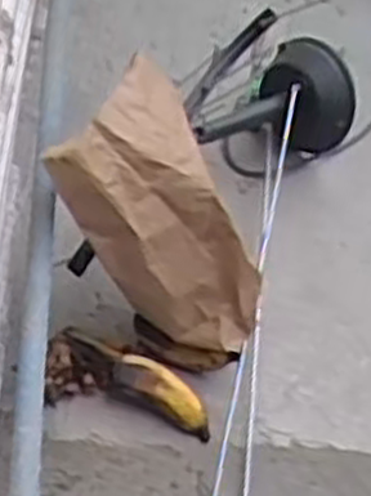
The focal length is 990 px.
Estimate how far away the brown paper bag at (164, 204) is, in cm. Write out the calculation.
Opposite edges: (117, 84), (237, 352)
Actual size: about 24.2 cm
Size in pixels = sqrt((237 - 117)^2 + (352 - 84)^2) = 294 px
Distance = focal length * actual size / size in pixels = 990 * 24.2 / 294 = 81.5 cm
